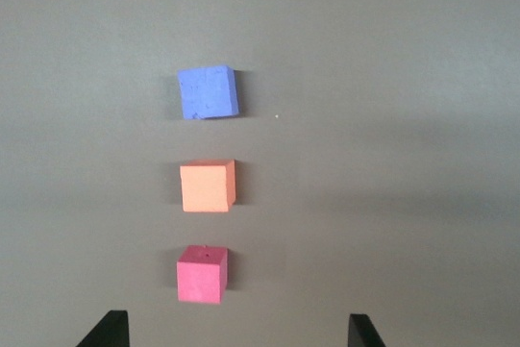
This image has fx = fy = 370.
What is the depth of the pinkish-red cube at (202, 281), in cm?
52.9
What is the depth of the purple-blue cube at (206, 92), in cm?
46.1
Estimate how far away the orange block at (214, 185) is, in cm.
48.9
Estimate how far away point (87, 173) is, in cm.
54.4
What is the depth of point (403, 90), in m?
0.483
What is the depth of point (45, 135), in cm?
53.5
